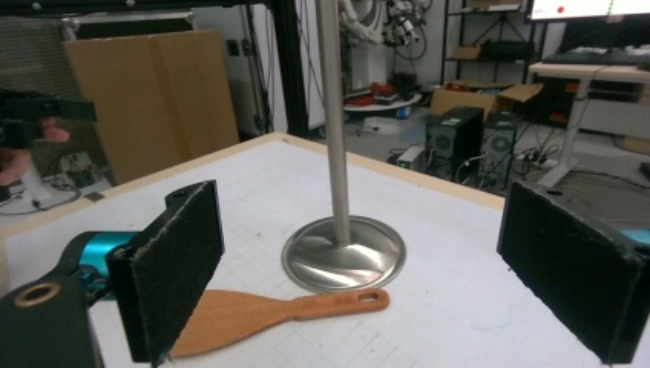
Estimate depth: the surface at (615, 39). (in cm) It's about 181.8 cm away.
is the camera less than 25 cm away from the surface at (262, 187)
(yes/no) No
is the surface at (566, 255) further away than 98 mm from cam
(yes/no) No
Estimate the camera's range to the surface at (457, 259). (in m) Estimated at 0.373 m.
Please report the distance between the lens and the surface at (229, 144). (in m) That's 2.214 m.
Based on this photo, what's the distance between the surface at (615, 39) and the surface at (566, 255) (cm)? It's about 246.9 cm.
